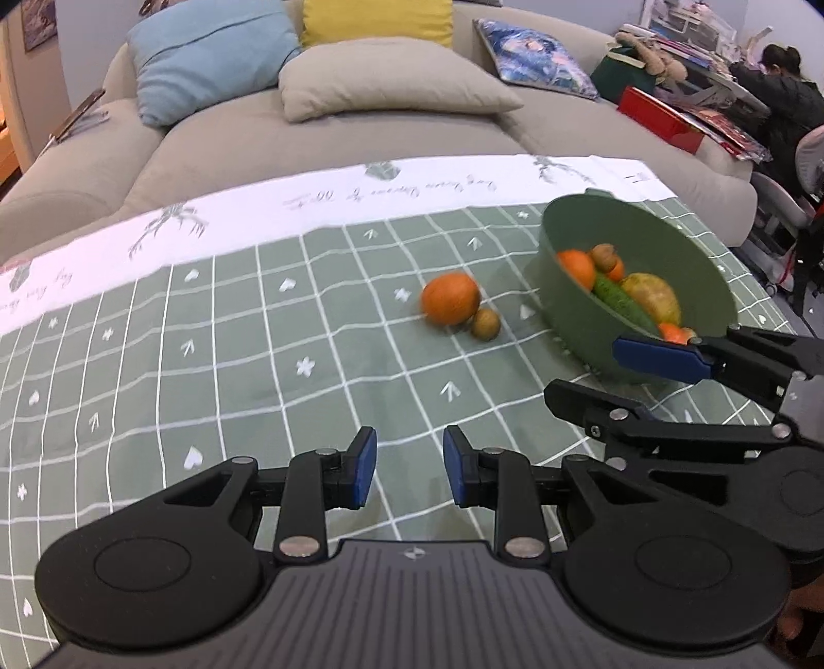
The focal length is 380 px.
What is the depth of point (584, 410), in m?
0.15
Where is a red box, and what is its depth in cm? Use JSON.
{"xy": [658, 121], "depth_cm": 77.4}
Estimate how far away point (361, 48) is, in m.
0.64
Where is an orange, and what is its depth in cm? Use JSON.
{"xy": [451, 299], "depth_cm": 28.1}
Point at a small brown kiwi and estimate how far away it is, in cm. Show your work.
Pixel: (486, 323)
Endpoints: (475, 338), (496, 311)
Span in the image = √((496 − 475)² + (338 − 311)²) = 34 px
Real span ≈ 2.6 cm
Depth = focal length × real span ÷ span in the image = 380 × 2.6 ÷ 34 = 29.1 cm
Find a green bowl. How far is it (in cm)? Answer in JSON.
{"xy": [664, 232], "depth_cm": 31.6}
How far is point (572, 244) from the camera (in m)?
0.34
